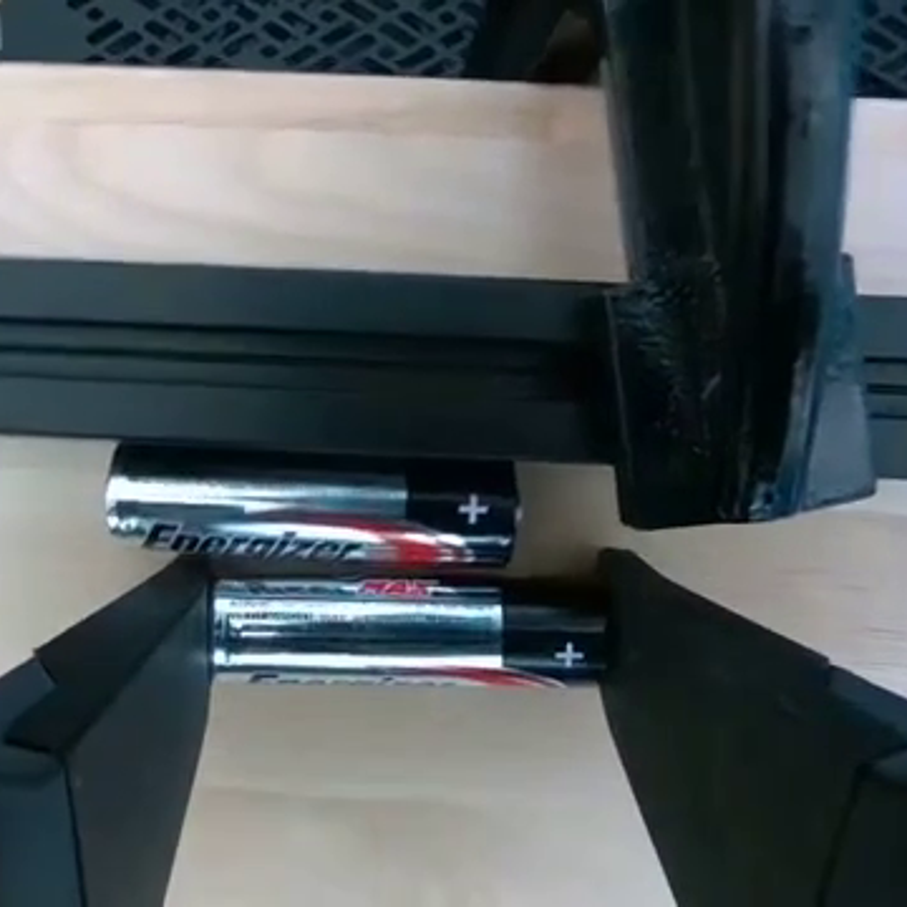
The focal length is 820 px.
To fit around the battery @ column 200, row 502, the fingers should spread 1 cm.
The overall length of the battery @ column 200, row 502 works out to 4 cm.
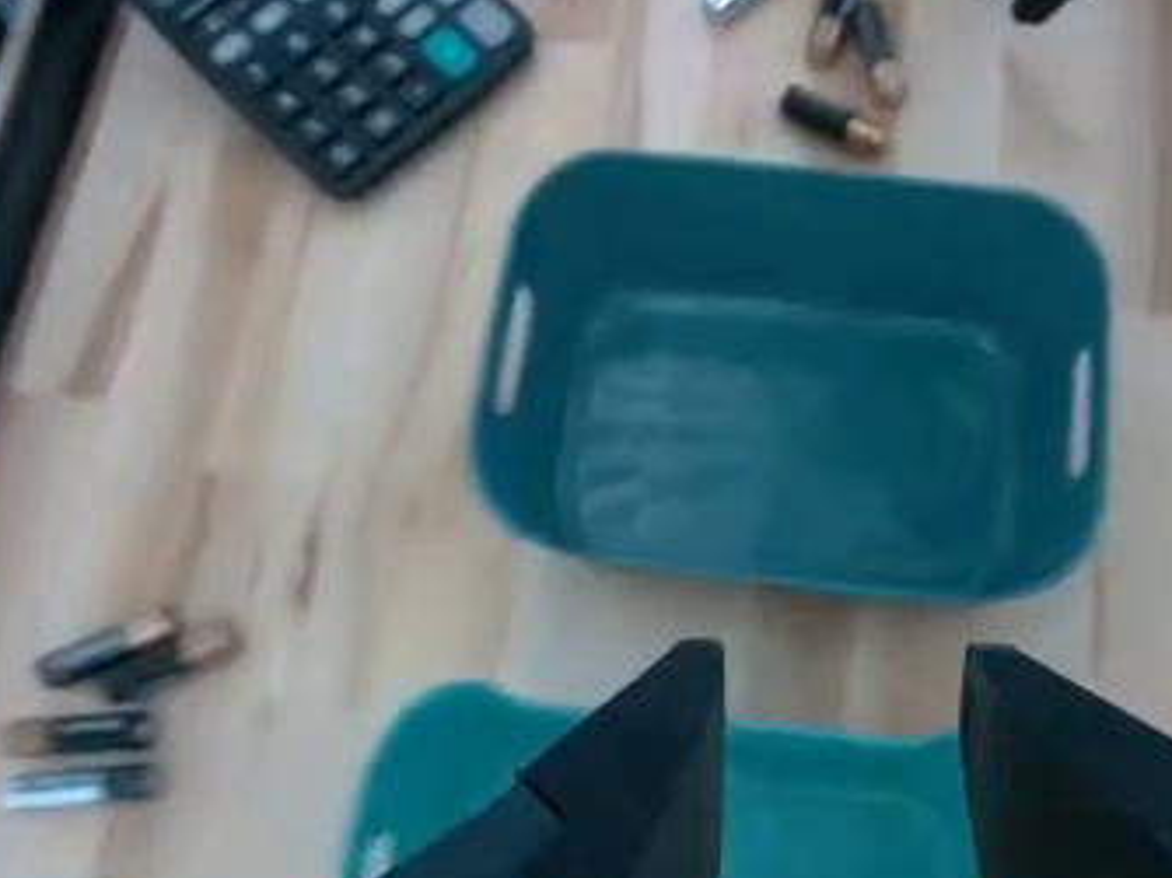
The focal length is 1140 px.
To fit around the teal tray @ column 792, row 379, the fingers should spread 21 cm.
